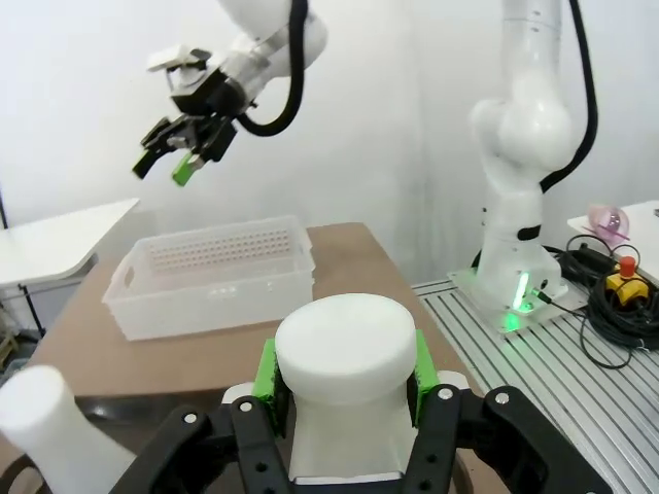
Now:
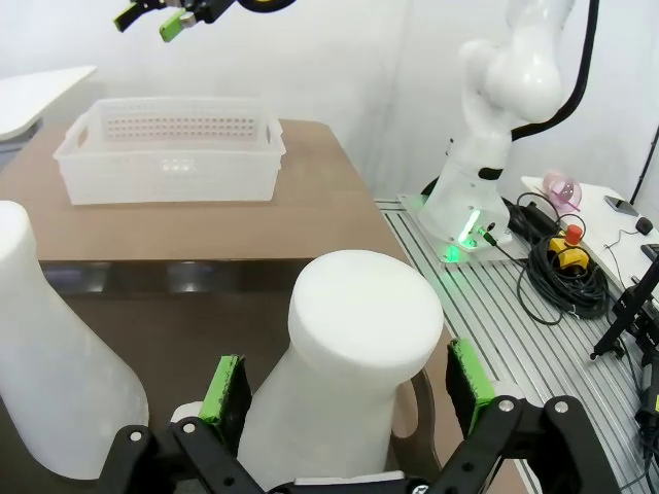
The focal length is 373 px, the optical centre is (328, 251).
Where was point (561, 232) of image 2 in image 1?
[617, 265]
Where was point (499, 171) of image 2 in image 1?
[538, 228]
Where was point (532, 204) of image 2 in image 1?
[583, 245]
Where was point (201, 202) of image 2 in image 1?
[247, 326]
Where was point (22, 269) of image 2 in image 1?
[65, 419]
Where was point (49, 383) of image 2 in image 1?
out of view
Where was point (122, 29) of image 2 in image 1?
[141, 176]
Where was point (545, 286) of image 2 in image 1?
[608, 329]
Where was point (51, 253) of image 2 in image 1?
[113, 388]
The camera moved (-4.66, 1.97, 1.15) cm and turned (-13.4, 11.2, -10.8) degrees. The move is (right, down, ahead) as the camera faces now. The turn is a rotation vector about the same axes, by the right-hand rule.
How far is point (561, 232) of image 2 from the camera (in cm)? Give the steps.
Match in image 1: (617, 265)
Lens distortion: too large to triangulate
Depth by eye ≈ 78.6 cm
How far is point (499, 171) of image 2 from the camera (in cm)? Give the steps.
Match in image 1: (538, 228)
Lens distortion: too large to triangulate
Depth by eye ≈ 62.7 cm
